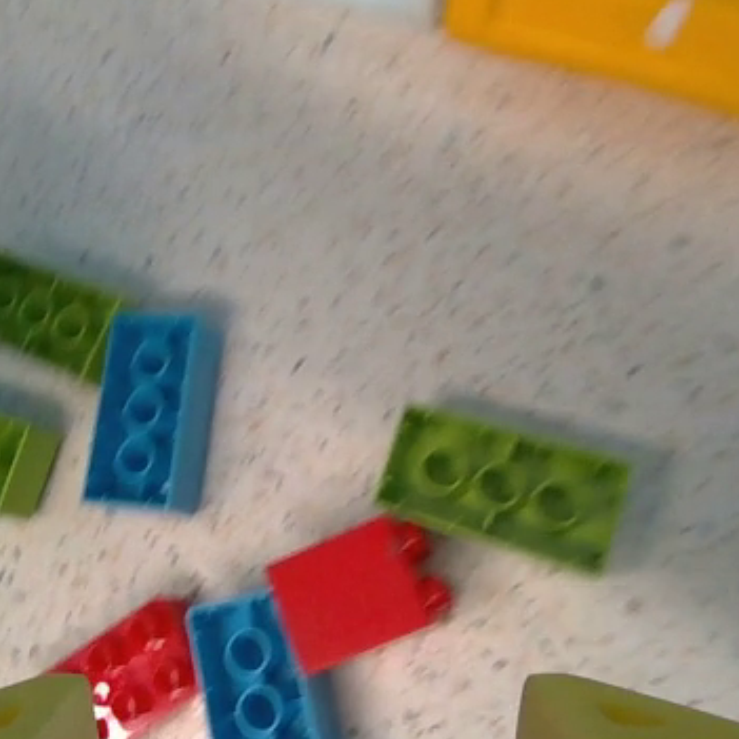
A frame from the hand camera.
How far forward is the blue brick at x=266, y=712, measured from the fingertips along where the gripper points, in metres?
Approx. 0.10 m
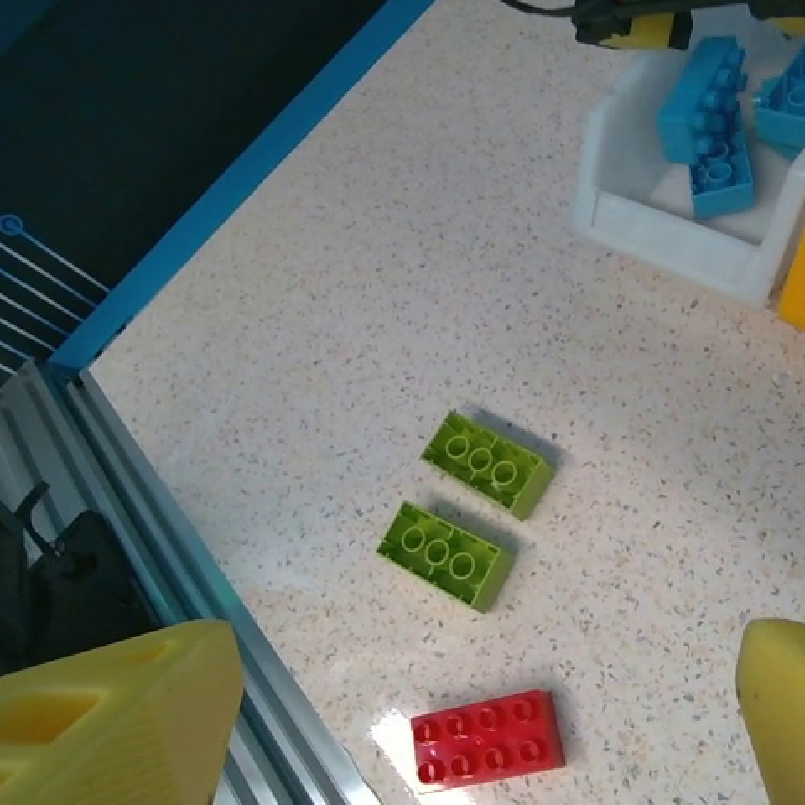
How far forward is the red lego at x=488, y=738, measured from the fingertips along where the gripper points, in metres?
Approx. 0.12 m
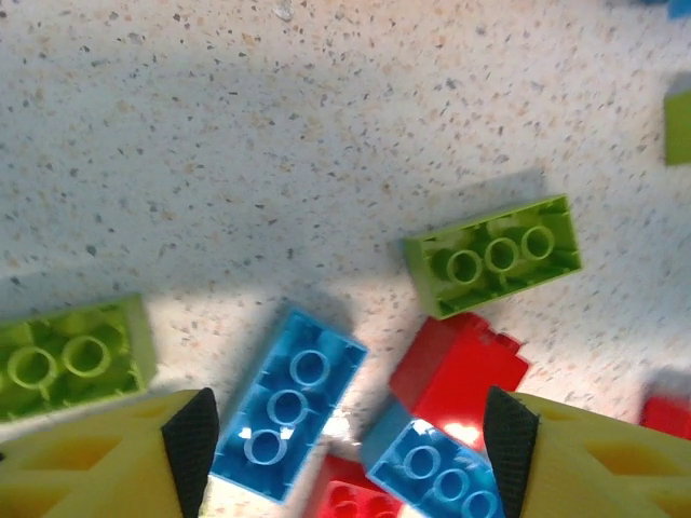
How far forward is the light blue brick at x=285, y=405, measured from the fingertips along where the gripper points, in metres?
Approx. 0.04 m
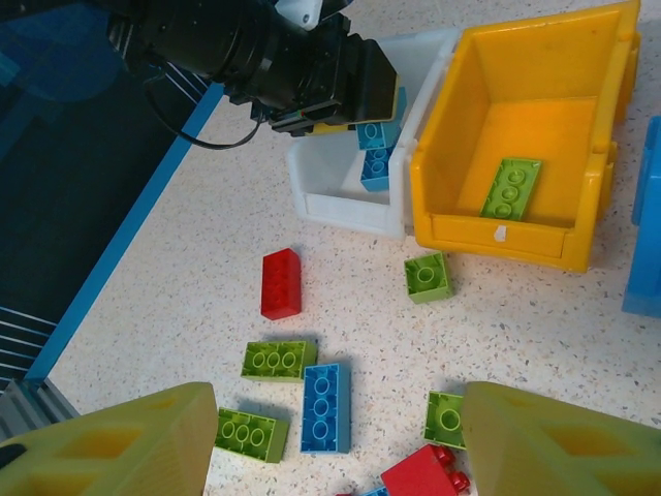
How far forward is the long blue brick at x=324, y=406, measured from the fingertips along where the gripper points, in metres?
Approx. 0.16 m
